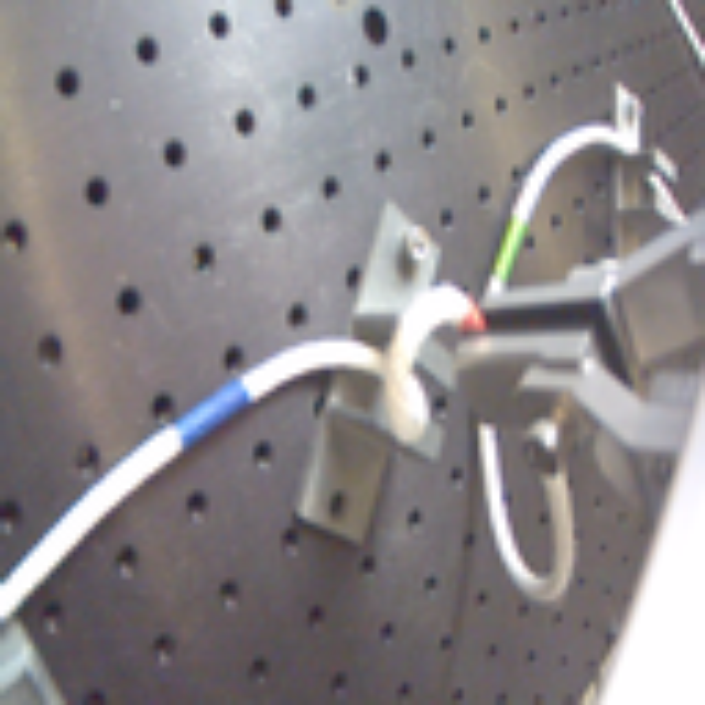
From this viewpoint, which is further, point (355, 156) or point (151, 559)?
point (355, 156)

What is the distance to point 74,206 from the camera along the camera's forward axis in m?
0.14

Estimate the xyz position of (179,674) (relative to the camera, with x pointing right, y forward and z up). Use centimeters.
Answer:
(-5.5, 16.2, -7.3)

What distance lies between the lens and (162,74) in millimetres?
153

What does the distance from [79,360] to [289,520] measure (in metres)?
0.08

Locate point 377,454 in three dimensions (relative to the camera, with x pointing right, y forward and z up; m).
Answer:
(0.007, 0.202, -0.026)

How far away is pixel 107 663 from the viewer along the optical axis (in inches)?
5.85

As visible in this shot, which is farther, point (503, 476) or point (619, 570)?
point (619, 570)

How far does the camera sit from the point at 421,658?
22.4 cm

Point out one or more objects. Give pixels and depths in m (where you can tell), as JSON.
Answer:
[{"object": "clip", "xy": [366, 443], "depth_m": 0.199}, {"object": "cable", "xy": [415, 344]}]

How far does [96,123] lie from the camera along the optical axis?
0.14 metres

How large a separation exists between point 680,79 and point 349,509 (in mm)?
362

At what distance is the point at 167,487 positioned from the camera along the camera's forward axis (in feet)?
0.52

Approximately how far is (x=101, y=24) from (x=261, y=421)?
0.333 ft

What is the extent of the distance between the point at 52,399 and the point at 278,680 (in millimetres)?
102

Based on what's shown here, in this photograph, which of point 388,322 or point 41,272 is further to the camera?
point 388,322

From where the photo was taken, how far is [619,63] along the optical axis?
0.31 metres

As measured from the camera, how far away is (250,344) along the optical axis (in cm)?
17.5
